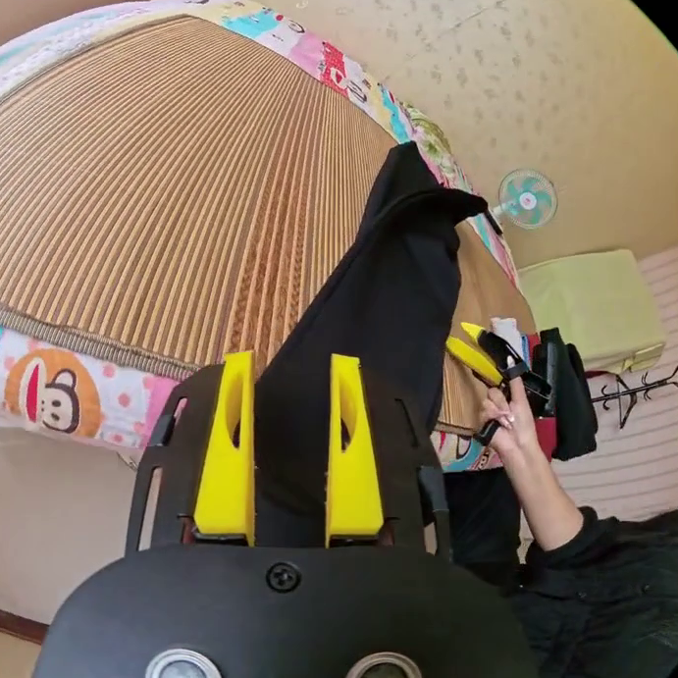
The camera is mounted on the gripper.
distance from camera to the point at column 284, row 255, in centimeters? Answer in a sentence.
From the lens, the point at column 284, row 255 is about 32.1 centimeters away.
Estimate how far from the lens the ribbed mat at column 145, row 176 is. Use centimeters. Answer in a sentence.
The ribbed mat at column 145, row 176 has a depth from the camera of 21.9 centimeters.
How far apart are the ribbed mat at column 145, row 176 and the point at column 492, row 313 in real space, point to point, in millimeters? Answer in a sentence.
Going straight from the ribbed mat at column 145, row 176 to the point at column 492, row 313 covers 1017 millimeters.
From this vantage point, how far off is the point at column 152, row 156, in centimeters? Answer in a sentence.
Looking through the camera, the point at column 152, row 156 is about 22.9 centimeters away.
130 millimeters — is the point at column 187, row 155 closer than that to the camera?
No.
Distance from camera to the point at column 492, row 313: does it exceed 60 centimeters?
Yes.
